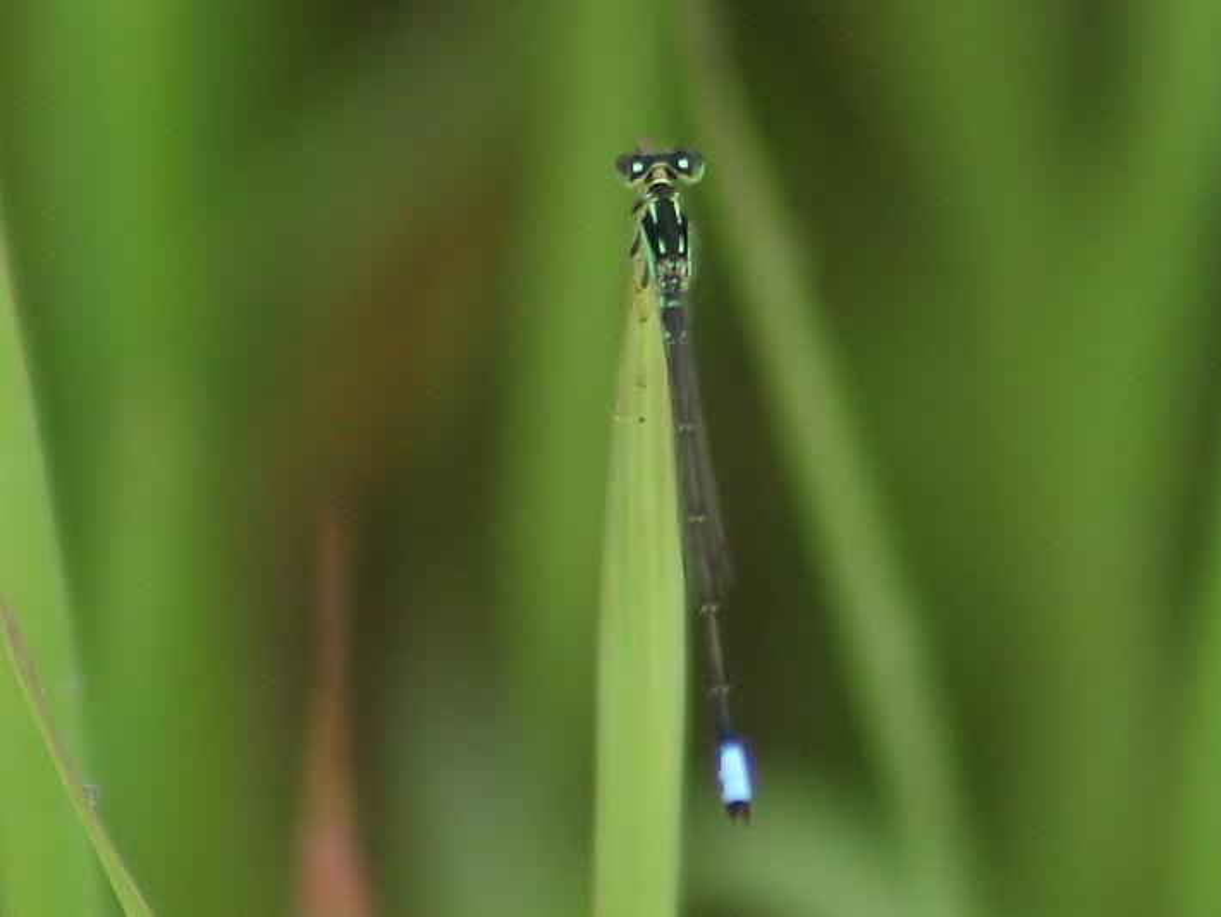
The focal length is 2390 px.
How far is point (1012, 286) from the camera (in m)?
0.116
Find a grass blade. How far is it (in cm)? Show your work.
Location: (640, 646)
Endpoints: (640, 914), (645, 295)
Span in the image = sqrt((645 - 640)^2 + (914 - 295)^2) = 619 px
Physical span ≈ 2.3 cm
Depth = focal length * physical span / span in the image = 2390 * 2.3 / 619 = 8.9 cm
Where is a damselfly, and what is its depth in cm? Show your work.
Location: (688, 429)
Endpoints: (652, 155), (740, 816)
Span in the image = sqrt((740 - 652)^2 + (816 - 155)^2) = 667 px
Physical span ≈ 3.2 cm
Depth = focal length * physical span / span in the image = 2390 * 3.2 / 667 = 11.5 cm
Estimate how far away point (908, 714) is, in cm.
11.1
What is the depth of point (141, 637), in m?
0.107
